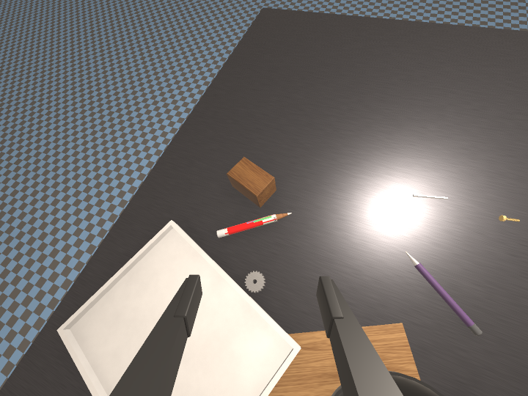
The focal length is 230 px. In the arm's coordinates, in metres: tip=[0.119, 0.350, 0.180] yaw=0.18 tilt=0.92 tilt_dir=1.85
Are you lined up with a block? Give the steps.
Block: pixel (252, 181)
Where the gripper would land if it went straight down: (281, 299)
Error right in the image ≈ -0.044 m
Error up in the image ≈ 0.188 m
Image right, in the arm's axes = (cos(yaw), sin(yaw)) = (cos(0.18), sin(0.18)) = (0.984, 0.179)
Image up, in the arm's axes = (-sin(yaw), cos(yaw)) = (-0.179, 0.984)
Move = error right × image right + error up × image up = -0.044 × (0.984, 0.179) + 0.188 × (-0.179, 0.984) = (-0.077, 0.177) m
Goal = tip + move = (0.119, 0.350) + (-0.077, 0.177) = (0.042, 0.527) m
Distance to move = √((-0.077)² + 0.177²) = 0.193 m
Lined up (within 0.02 m)? 0.193 ≥ 0.02, so no
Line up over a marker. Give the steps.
Marker: pixel (250, 224)
Where the gripper would land if it went straight down: (281, 299)
Error right in the image ≈ -0.052 m
Error up in the image ≈ 0.121 m
Image right, in the arm's axes = (cos(yaw), sin(yaw)) = (cos(0.18), sin(0.18)) = (0.984, 0.179)
Image up, in the arm's axes = (-sin(yaw), cos(yaw)) = (-0.179, 0.984)
Move = error right × image right + error up × image up = -0.052 × (0.984, 0.179) + 0.121 × (-0.179, 0.984) = (-0.073, 0.110) m
Goal = tip + move = (0.119, 0.350) + (-0.073, 0.110) = (0.046, 0.460) m
Distance to move = √((-0.073)² + 0.110²) = 0.132 m
Lined up to begin with (within 0.02 m)? 0.132 ≥ 0.02, so no
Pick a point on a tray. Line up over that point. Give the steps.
Tray: pixel (216, 344)
Where the gripper would land if it went straight down: (281, 299)
Error right in the image ≈ -0.099 m
Error up in the image ≈ -0.062 m
Image right, in the arm's axes = (cos(yaw), sin(yaw)) = (cos(0.18), sin(0.18)) = (0.984, 0.179)
Image up, in the arm's axes = (-sin(yaw), cos(yaw)) = (-0.179, 0.984)
Move = error right × image right + error up × image up = -0.099 × (0.984, 0.179) + (-0.062) × (-0.179, 0.984) = (-0.086, -0.079) m
Goal = tip + move = (0.119, 0.350) + (-0.086, -0.079) = (0.033, 0.271) m
Distance to move = √((-0.086)² + (-0.079)²) = 0.117 m
Lined up to begin with (within 0.02 m)? 0.117 ≥ 0.02, so no
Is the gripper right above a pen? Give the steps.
Pen: pixel (446, 297)
Where the gripper would land if it went straight down: (281, 299)
Error right in the image ≈ 0.239 m
Error up in the image ≈ 0.004 m
Image right, in the arm's axes = (cos(yaw), sin(yaw)) = (cos(0.18), sin(0.18)) = (0.984, 0.179)
Image up, in the arm's axes = (-sin(yaw), cos(yaw)) = (-0.179, 0.984)
Move = error right × image right + error up × image up = 0.239 × (0.984, 0.179) + 0.004 × (-0.179, 0.984) = (0.234, 0.047) m
Goal = tip + move = (0.119, 0.350) + (0.234, 0.047) = (0.353, 0.397) m
Distance to move = √(0.234² + 0.047²) = 0.239 m
Lined up (within 0.02 m)? 0.239 ≥ 0.02, so no
